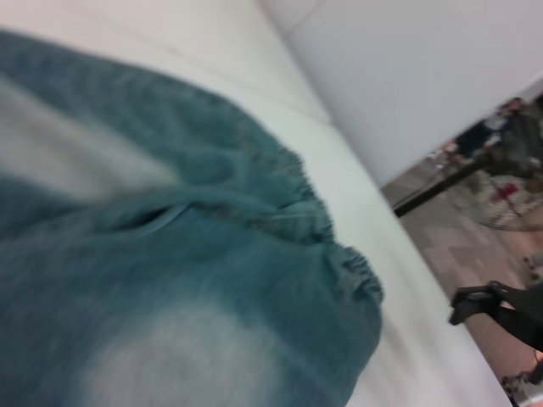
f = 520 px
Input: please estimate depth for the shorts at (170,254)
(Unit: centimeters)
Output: Maybe 35 cm.
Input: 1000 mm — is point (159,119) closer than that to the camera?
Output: Yes.
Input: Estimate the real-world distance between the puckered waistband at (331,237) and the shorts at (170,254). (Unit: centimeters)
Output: Best guess: 25 cm.
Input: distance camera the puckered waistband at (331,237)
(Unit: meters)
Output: Roughly 0.56 m.
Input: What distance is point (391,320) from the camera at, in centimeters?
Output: Its depth is about 63 cm.
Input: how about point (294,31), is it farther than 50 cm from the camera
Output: Yes.
